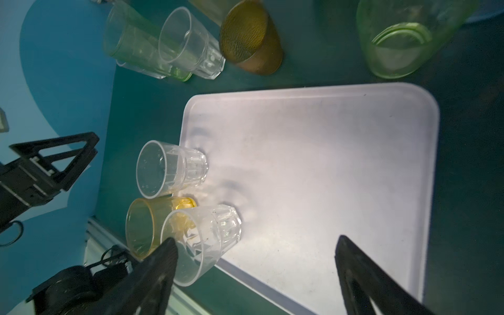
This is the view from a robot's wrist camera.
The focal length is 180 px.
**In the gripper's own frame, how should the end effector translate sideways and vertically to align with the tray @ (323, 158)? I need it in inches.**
Right: 3.5 inches, down: 0.9 inches.

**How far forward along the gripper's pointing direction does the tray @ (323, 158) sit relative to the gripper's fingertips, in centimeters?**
Roughly 13.7 centimeters.

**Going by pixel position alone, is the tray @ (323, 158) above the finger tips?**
Yes.

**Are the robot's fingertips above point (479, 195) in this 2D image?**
No.

